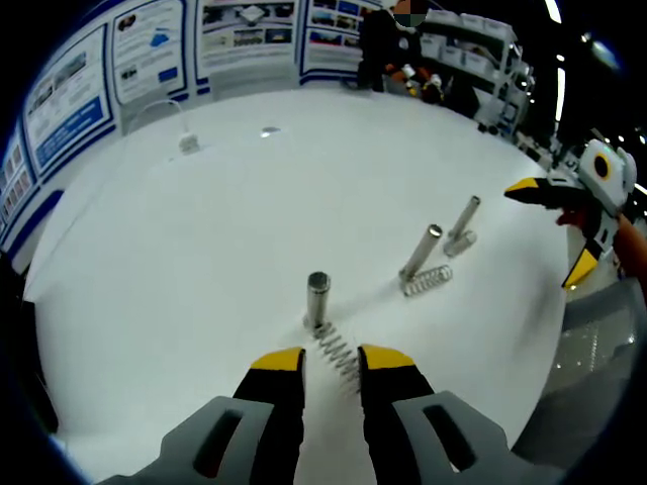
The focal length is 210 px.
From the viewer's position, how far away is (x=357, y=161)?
12.41 inches

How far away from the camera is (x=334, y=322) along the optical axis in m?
0.150

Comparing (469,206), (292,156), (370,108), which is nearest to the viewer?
(469,206)

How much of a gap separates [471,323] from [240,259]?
21.6cm

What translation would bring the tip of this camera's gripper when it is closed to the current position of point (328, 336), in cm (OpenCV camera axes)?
(-0.2, 0.5, 2.7)

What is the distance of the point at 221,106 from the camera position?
1.927 feet

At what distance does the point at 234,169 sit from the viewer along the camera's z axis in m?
0.276

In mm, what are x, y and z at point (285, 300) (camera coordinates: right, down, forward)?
(-31, 41, 158)

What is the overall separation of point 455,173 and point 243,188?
373mm

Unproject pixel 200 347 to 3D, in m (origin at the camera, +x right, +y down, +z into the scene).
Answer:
(-0.091, 0.073, 0.125)

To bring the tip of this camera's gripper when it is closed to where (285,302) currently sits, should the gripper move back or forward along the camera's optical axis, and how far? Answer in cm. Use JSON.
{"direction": "forward", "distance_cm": 4.2}

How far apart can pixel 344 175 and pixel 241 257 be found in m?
0.178

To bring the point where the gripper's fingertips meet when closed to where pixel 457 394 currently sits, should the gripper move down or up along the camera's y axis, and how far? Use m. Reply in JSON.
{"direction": "down", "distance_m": 0.054}

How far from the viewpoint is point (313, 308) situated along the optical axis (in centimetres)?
11.9

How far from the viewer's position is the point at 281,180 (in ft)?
0.858

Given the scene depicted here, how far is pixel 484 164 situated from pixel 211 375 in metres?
0.680

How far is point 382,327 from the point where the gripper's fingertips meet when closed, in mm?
51

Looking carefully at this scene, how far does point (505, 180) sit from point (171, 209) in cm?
70.2

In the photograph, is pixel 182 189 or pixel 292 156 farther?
pixel 292 156

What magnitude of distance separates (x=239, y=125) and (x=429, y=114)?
0.818m

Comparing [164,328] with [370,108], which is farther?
[370,108]

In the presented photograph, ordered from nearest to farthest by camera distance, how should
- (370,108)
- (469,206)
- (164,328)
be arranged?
(164,328), (469,206), (370,108)

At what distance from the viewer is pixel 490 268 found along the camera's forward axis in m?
0.195

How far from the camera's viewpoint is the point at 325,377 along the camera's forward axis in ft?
0.405

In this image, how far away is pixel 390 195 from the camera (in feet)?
0.855

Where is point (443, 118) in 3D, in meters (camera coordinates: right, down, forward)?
(0.558, -0.614, 0.779)

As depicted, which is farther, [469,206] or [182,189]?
[182,189]
